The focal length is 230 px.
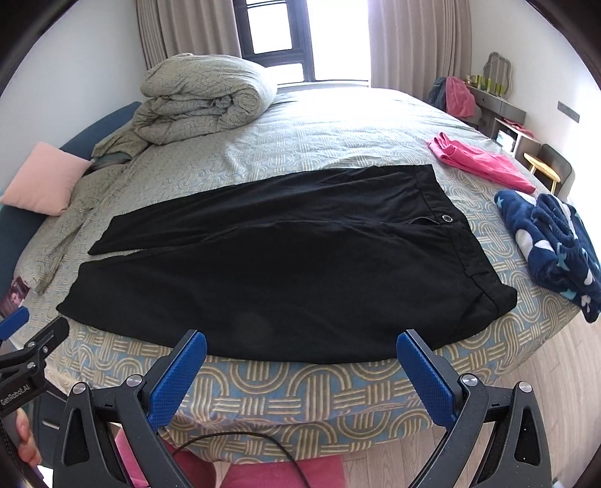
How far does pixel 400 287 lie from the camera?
0.273m

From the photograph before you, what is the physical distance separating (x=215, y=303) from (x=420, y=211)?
37.2cm

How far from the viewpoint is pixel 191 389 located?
22.4 centimetres

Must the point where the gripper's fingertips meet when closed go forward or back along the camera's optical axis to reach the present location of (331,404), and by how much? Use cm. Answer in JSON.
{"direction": "forward", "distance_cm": 7.7}

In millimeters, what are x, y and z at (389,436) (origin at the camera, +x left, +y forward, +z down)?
(-103, 198, 206)

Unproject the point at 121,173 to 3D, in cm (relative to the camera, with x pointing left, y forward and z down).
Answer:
(79.6, 72.1, -38.7)

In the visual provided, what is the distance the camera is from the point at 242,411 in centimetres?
20.7

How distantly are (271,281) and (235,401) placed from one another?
0.529 feet

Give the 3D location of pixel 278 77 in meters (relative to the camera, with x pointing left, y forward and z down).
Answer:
(0.256, 1.912, -2.025)

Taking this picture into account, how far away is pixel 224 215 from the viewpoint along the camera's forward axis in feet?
1.388

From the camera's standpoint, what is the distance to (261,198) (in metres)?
0.448

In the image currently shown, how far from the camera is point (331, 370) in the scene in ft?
0.757

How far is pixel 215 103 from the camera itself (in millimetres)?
759

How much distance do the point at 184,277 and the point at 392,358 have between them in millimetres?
319

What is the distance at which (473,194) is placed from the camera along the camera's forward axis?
0.405m

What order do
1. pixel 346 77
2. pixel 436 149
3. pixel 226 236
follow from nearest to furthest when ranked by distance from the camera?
pixel 226 236, pixel 436 149, pixel 346 77

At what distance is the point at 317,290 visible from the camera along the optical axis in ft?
0.947

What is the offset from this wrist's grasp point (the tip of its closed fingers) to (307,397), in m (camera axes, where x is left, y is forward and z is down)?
(-0.004, 0.085, 0.108)

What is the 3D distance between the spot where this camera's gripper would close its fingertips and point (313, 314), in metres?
0.144

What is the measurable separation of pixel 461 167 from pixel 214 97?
37.13 inches

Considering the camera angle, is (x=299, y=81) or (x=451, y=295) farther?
(x=299, y=81)

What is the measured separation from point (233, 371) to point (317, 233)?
0.715 ft

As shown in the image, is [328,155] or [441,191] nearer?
[441,191]

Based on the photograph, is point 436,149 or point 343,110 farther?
point 343,110

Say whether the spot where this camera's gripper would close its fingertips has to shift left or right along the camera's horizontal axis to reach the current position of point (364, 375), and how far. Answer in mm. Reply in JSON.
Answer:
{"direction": "right", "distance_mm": 67}

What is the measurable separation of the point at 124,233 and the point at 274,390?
1.741ft

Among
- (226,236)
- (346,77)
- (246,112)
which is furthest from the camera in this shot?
(346,77)
